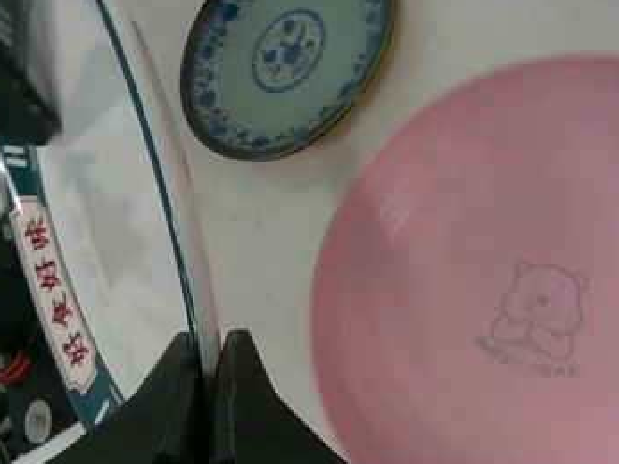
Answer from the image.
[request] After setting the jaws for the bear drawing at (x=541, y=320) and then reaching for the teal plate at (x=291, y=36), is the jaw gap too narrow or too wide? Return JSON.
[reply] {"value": "too narrow"}
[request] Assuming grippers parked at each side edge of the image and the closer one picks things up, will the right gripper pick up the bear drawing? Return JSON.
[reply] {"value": "yes"}
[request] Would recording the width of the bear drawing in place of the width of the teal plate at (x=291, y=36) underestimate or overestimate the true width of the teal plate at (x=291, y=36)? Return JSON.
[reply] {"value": "underestimate"}
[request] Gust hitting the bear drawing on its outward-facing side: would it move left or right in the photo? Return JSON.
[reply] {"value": "left"}
